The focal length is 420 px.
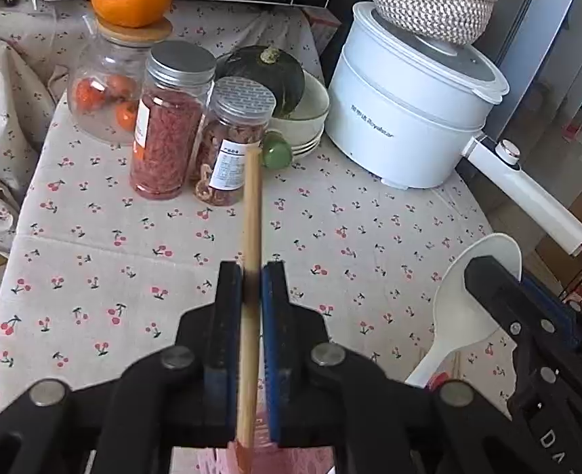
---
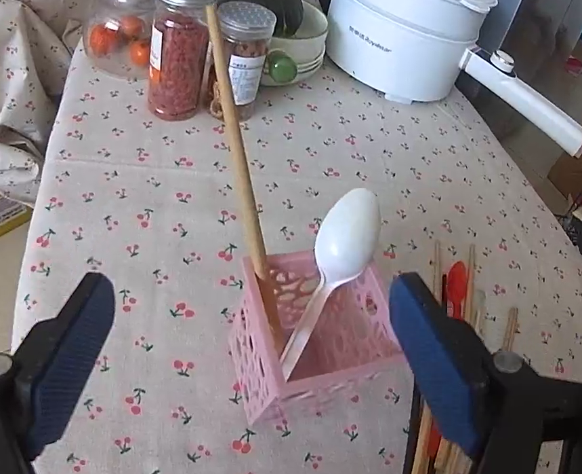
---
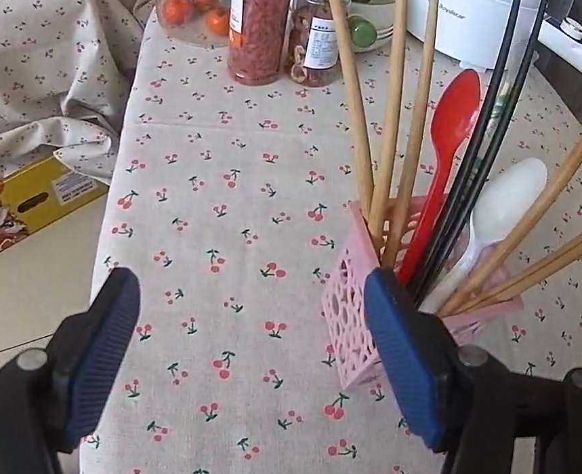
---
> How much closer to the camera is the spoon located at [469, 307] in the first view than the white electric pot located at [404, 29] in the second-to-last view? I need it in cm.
28.1
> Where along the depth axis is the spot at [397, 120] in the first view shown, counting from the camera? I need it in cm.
46.7
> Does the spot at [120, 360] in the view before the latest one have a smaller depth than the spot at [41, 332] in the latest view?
yep
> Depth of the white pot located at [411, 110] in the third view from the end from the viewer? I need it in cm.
45.2
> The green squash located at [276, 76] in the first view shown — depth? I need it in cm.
43.5
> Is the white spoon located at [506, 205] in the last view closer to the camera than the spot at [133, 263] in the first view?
yep
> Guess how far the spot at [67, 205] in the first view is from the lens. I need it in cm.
34.6
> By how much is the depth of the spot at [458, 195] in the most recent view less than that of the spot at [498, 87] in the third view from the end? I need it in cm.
23.9
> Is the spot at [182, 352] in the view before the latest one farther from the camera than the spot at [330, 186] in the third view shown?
nope
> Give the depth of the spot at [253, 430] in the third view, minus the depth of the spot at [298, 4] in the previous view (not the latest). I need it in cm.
-23.2
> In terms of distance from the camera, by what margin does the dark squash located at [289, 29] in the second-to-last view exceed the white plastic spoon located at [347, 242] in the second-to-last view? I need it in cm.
23.3
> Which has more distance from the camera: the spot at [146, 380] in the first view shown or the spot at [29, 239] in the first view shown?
spot at [29, 239] in the first view shown
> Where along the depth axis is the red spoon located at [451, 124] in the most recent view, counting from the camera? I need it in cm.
19.8
